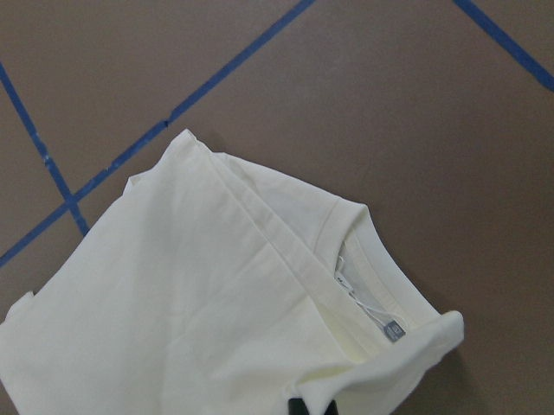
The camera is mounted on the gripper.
Work out how far the spot at pixel (486, 329) is from the camera's viewpoint. Roughly is fine. Say it as you would aloud.
Answer: two hundred eighty-six millimetres
Work out how far the spot at pixel (390, 28) is from the camera's viewpoint. Roughly is fine. Say it as you would aloud.
Answer: three hundred forty-four millimetres
Work out how far the spot at pixel (185, 256) is from the camera's viewpoint. Roughly is fine. Say it as you would aloud.
Answer: three hundred forty-eight millimetres
Work out how far the spot at pixel (401, 362) is from the camera's viewpoint. Roughly is fine. Say it as you would aloud.
Answer: two hundred eleven millimetres
